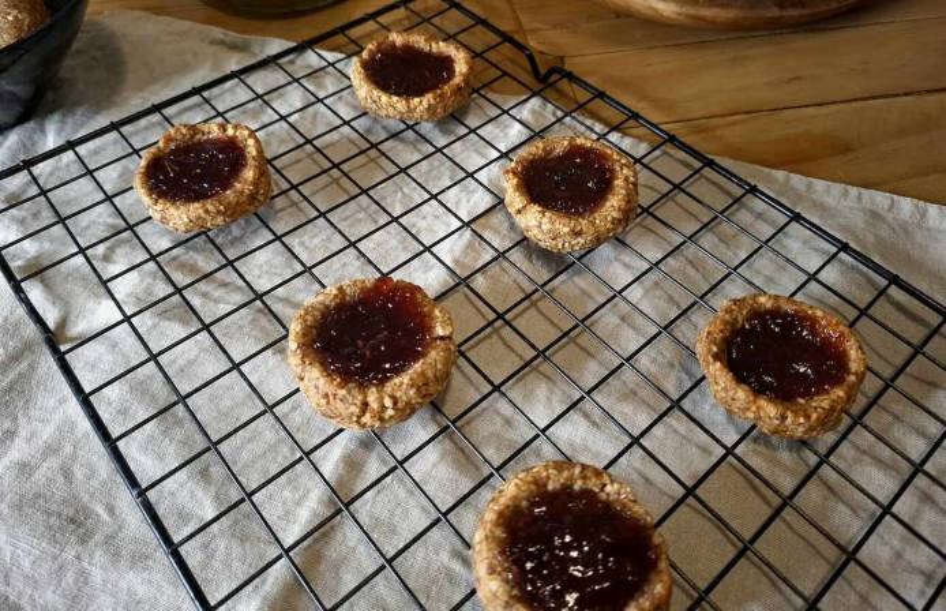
Q: Is the golden brown crust at (769, 407) or is pixel (935, 218) the farther one from the camera?
(A) pixel (935, 218) (B) the golden brown crust at (769, 407)
A: (A) pixel (935, 218)
Q: Is the round cookie at (371, 351) in excess of 730 mm from the lens?
(A) Yes (B) No
A: (B) No
Q: Find the distance between the glossy jam surface at (785, 355) and the camera.
(A) 128 mm (B) 316 mm (C) 201 mm
A: (B) 316 mm
